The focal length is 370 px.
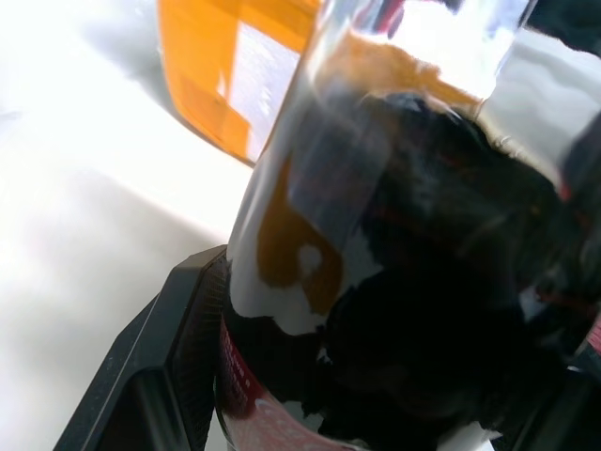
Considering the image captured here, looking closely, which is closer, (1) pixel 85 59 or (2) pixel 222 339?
(2) pixel 222 339

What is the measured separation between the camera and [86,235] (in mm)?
176

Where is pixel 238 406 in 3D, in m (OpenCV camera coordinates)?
(-0.011, 0.031, 0.064)

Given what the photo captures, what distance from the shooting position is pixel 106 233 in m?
0.179

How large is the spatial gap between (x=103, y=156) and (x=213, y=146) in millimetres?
62

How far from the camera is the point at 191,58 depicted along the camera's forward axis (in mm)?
180

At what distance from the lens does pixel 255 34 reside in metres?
0.153

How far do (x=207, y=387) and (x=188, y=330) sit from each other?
13mm

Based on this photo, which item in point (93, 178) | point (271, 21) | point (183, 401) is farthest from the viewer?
point (93, 178)

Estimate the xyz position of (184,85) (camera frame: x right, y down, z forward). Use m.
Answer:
(-0.061, -0.075, 0.194)

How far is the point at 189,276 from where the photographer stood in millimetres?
71

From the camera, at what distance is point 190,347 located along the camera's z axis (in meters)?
0.062

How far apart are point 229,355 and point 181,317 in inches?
0.42

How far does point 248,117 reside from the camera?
0.188m

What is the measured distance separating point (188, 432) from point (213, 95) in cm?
16.4

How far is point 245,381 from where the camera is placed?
0.061 meters

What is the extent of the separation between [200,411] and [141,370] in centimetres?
1.5

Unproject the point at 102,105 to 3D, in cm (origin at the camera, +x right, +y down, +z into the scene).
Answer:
(-12.3, -7.6, 22.9)

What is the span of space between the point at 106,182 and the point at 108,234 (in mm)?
35

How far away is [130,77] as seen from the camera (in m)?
0.247

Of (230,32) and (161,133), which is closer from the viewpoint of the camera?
(230,32)

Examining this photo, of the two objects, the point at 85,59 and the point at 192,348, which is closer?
the point at 192,348

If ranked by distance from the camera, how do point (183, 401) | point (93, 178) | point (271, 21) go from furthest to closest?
1. point (93, 178)
2. point (271, 21)
3. point (183, 401)
